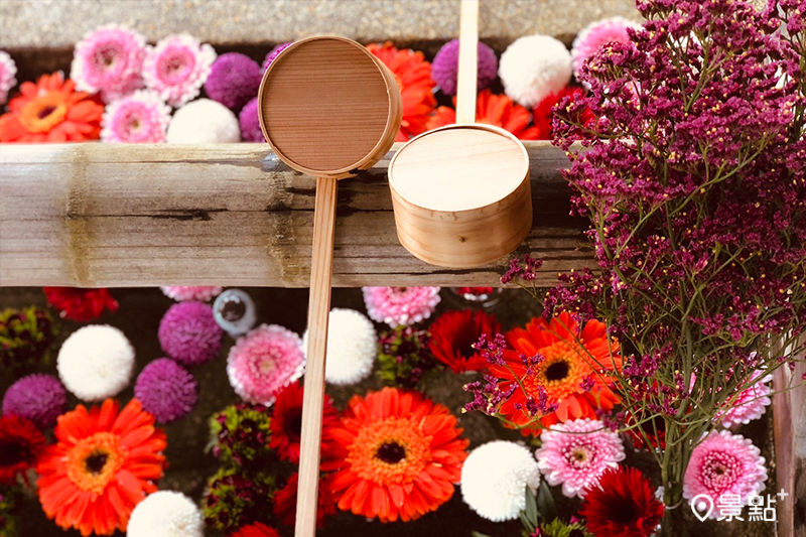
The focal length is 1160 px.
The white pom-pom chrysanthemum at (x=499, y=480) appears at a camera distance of 80.5 centimetres.
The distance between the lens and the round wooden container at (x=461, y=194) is 70.7 centimetres.
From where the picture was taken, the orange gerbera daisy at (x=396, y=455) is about 81.4 centimetres away.
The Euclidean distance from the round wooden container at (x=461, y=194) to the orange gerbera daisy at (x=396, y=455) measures 21.1 centimetres.
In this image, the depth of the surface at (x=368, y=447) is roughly 81.8 centimetres.
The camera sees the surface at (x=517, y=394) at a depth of 78.0 centimetres.
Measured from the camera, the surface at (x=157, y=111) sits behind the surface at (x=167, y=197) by 18.3 centimetres.
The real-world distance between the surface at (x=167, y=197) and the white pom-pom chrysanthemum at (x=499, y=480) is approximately 30.0 centimetres.
